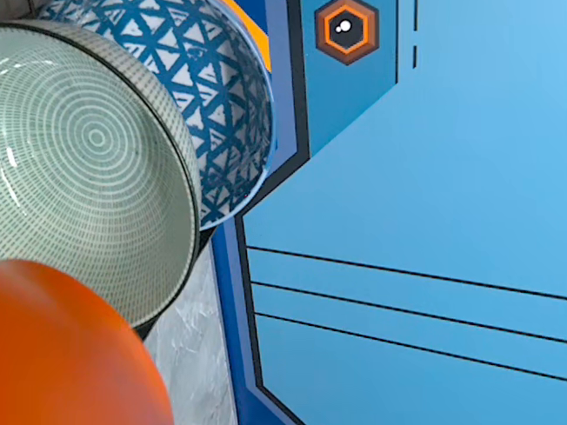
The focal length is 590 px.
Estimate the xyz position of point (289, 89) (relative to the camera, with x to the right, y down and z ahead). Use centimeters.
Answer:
(0.1, -8.8, 43.6)

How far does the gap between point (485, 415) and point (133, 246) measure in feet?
1.365

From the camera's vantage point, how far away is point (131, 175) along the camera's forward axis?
219mm

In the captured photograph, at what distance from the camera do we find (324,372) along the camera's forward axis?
1.910ft

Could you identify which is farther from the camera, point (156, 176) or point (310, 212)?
point (310, 212)

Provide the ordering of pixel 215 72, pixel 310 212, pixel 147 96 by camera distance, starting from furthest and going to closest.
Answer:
1. pixel 310 212
2. pixel 215 72
3. pixel 147 96

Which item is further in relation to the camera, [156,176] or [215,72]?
[215,72]

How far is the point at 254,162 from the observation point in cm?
25.1

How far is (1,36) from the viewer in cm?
16.4

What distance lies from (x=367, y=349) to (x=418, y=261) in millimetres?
105

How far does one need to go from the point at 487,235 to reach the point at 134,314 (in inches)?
12.36

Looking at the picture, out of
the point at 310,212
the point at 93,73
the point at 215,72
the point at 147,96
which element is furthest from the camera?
the point at 310,212

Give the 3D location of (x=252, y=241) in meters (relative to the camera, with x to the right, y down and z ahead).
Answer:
(-0.032, 0.021, 0.525)

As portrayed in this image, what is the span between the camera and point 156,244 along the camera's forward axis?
21.0 cm

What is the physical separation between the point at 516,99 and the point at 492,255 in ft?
0.377

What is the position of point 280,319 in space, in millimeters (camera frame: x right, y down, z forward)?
(-9, 89, 564)

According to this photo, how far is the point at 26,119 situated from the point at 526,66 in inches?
12.01

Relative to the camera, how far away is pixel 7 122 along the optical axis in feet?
0.675

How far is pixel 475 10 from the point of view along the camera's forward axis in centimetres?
37.4

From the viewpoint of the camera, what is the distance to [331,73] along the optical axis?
0.422 meters

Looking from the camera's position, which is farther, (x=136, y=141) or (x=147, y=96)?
(x=136, y=141)

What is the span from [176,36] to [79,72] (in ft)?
0.147

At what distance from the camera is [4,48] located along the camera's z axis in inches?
6.77
